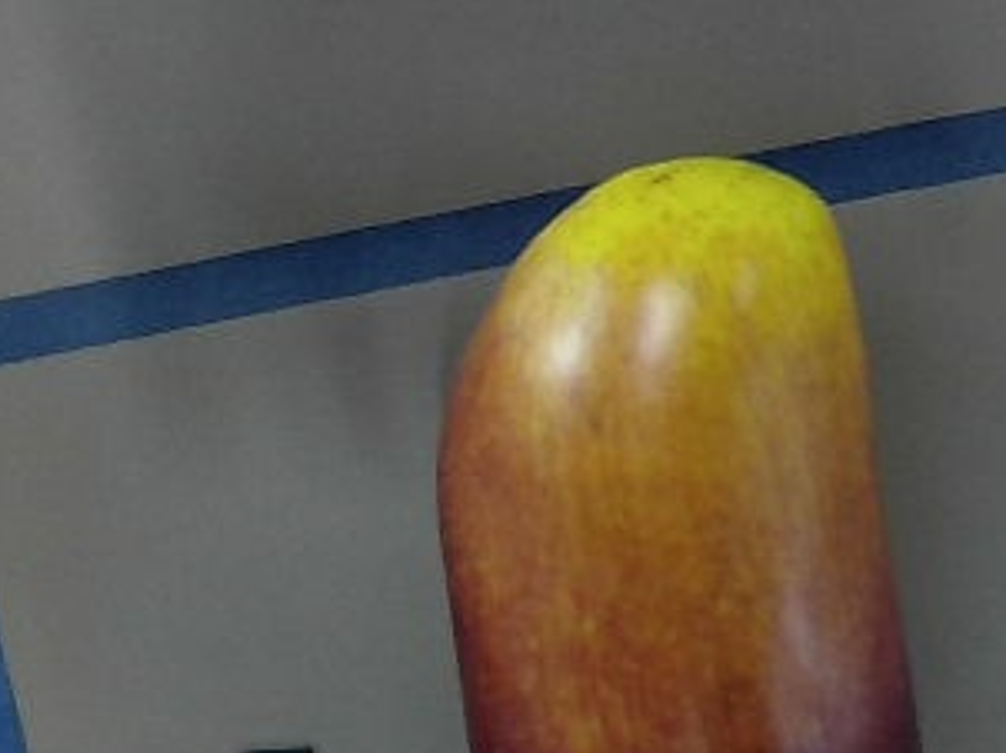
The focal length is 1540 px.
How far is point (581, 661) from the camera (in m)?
0.194
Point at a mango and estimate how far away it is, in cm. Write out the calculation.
Position in the image: (671, 588)
Edge pixels: (453, 635), (891, 574)
Apparent span = √((891 − 453)² + (635 − 574)²) = 442 px
Real span ≈ 5.9 cm
Distance from the camera = focal length × real span ÷ apparent span = 1540 × 5.9 ÷ 442 = 20.6 cm
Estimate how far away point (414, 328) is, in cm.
23.6
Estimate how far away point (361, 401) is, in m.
0.237
